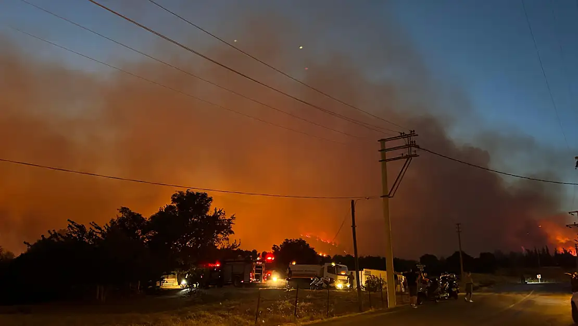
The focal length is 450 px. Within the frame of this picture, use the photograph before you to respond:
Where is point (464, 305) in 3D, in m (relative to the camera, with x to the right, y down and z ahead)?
(10.51, 8.53, 26.81)

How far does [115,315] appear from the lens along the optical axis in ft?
69.7

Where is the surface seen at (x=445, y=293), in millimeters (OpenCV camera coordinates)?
(11547, 9613, 32969)

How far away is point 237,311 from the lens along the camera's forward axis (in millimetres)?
21844

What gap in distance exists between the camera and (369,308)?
2547 centimetres

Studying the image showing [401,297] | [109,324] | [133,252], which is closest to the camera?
[109,324]

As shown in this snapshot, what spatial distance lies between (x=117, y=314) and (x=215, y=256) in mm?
49195

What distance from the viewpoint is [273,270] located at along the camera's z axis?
56.1 meters

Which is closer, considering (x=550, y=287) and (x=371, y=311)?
(x=371, y=311)

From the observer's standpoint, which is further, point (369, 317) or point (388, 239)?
point (388, 239)

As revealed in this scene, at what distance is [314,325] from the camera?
18.0 meters

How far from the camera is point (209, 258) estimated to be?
67875mm

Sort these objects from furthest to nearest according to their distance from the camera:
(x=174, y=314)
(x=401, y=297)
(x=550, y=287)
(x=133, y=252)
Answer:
(x=550, y=287) → (x=133, y=252) → (x=401, y=297) → (x=174, y=314)

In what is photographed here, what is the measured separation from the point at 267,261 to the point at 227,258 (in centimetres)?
478

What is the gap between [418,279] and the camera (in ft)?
93.5

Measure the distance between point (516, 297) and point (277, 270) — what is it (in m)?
32.9

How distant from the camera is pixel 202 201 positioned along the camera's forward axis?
70.4m

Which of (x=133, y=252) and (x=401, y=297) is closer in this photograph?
(x=401, y=297)

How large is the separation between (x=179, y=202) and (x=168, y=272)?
19764mm

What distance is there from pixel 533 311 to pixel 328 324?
1211 centimetres

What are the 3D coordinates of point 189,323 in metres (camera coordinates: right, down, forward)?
(-3.99, 6.44, 18.05)

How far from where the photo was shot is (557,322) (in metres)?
18.2

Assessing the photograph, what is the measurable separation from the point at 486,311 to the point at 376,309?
18.8 feet
